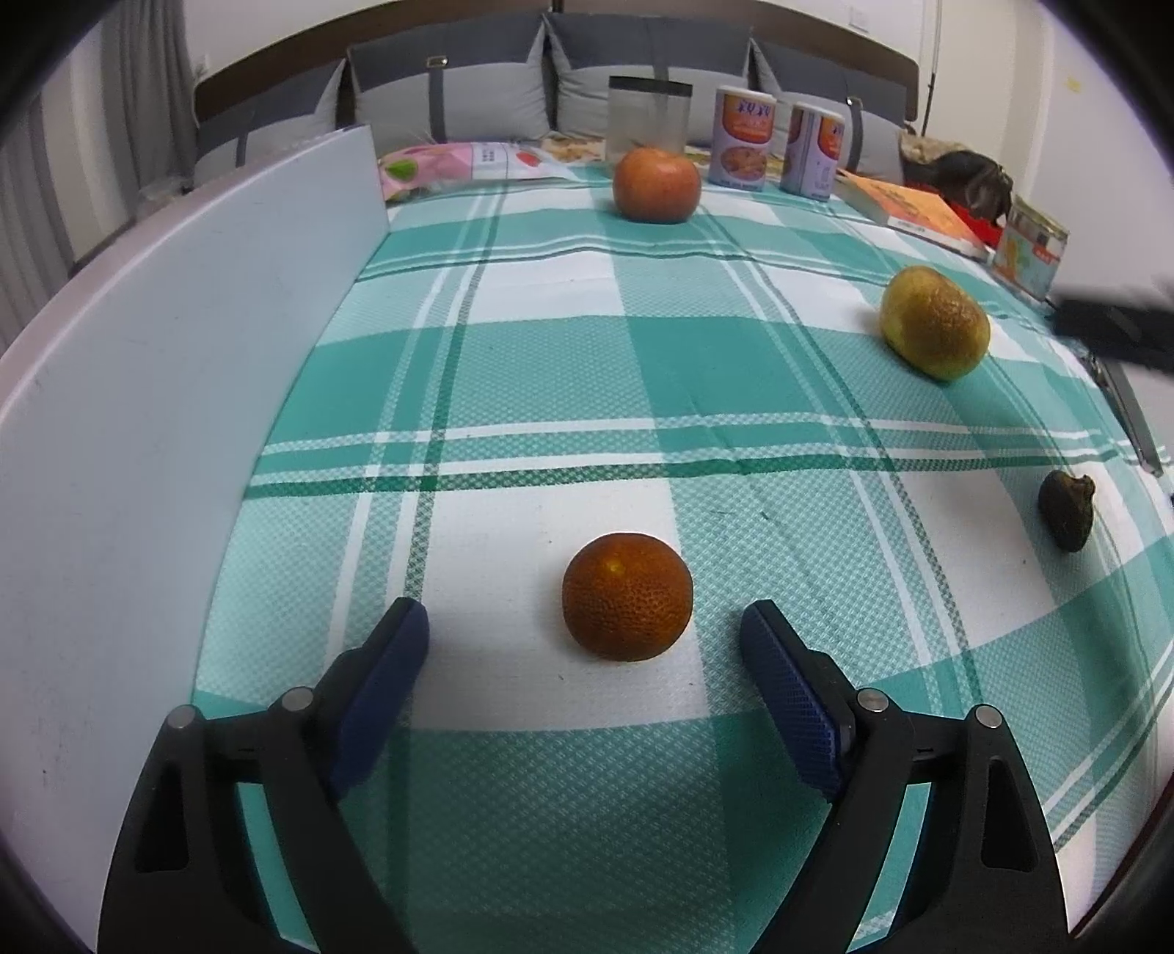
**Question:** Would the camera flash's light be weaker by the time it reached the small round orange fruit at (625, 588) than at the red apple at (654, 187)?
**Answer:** no

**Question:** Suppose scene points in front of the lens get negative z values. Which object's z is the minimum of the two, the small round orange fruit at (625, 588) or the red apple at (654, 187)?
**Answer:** the red apple

